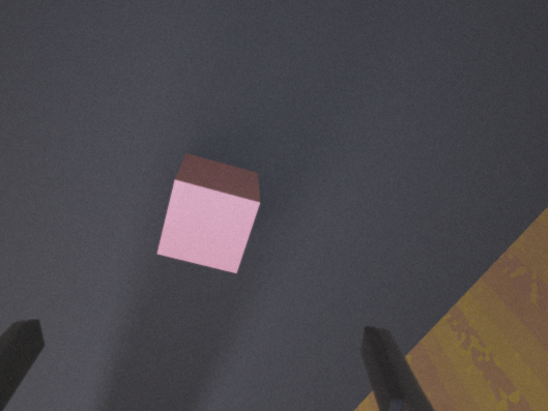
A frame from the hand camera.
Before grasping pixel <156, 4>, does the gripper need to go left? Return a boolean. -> True
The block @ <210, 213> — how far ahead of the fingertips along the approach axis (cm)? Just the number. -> 10.6
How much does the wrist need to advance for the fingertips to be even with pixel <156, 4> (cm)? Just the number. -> 14.4
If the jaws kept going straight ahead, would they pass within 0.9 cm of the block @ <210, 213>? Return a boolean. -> False
